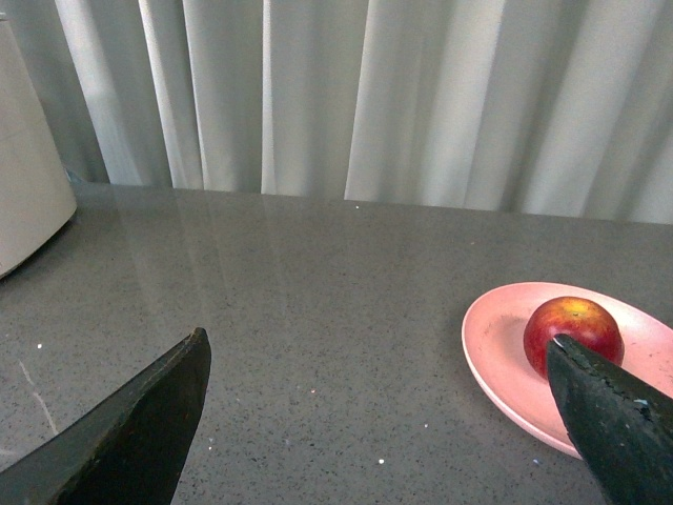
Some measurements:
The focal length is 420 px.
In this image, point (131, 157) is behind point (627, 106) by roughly 156 millimeters.
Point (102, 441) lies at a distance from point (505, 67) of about 657 millimeters.
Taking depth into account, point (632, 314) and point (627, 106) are 337 millimeters apart.
